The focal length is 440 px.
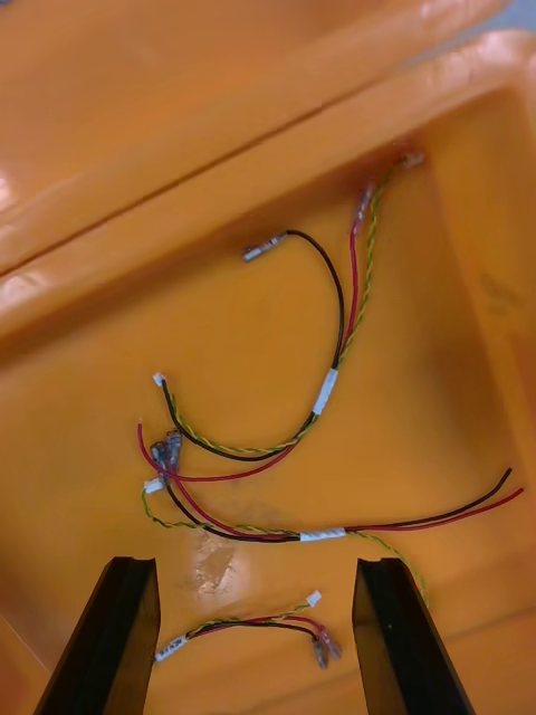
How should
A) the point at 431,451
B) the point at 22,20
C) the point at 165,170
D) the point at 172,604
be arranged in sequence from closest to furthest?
the point at 165,170 < the point at 22,20 < the point at 431,451 < the point at 172,604

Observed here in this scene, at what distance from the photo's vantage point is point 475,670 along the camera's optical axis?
0.832 feet

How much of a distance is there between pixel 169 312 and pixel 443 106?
131 millimetres

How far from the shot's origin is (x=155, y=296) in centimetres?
19.8

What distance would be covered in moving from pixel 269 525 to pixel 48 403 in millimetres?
129

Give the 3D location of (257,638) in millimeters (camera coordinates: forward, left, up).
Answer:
(259, 1, -167)

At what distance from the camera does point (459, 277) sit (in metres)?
0.200

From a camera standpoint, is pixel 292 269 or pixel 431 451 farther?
pixel 431 451

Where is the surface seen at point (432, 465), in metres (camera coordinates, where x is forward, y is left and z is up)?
(0.229, -0.091, -0.056)

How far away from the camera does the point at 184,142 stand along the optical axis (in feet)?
0.398

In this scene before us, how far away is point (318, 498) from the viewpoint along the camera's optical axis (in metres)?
0.232

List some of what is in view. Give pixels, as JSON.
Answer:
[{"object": "short cable", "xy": [246, 622]}]

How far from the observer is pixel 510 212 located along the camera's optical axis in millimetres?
147

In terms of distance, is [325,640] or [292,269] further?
[325,640]

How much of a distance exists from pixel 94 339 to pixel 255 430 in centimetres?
8.8

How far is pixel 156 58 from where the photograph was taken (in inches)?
6.67

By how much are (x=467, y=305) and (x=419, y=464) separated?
0.276 feet

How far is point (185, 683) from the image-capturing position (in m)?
0.267
